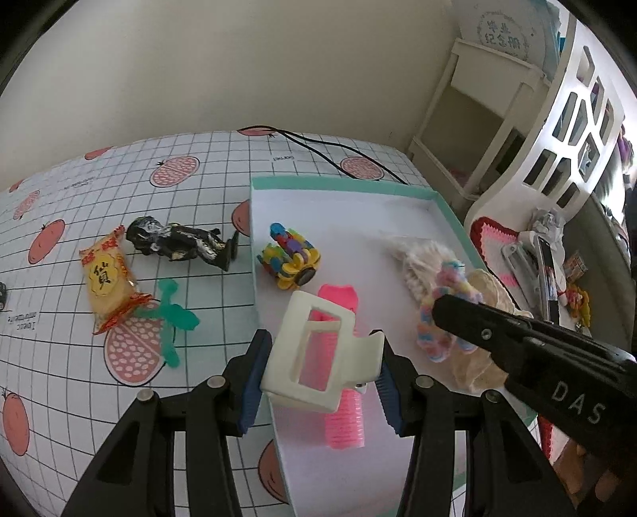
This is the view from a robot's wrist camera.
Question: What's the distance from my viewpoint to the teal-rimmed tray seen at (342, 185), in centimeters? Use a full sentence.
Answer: The teal-rimmed tray seen at (342, 185) has a depth from the camera of 25.3 cm.

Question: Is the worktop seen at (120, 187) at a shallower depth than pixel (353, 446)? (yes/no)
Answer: No.

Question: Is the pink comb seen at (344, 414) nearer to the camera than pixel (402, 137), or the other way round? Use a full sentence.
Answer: Looking at pixel (402, 137) and the pink comb seen at (344, 414), what sits nearer the lens is the pink comb seen at (344, 414).

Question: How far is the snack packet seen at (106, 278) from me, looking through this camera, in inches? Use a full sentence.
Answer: The estimated depth of the snack packet seen at (106, 278) from the camera is 5.3 in.

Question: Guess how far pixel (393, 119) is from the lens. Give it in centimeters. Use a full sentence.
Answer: In this image, the depth of pixel (393, 119) is roughly 43.7 cm.

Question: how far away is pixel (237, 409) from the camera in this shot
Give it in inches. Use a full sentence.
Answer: Relative to the camera, pixel (237, 409) sits at a depth of 2.7 in.

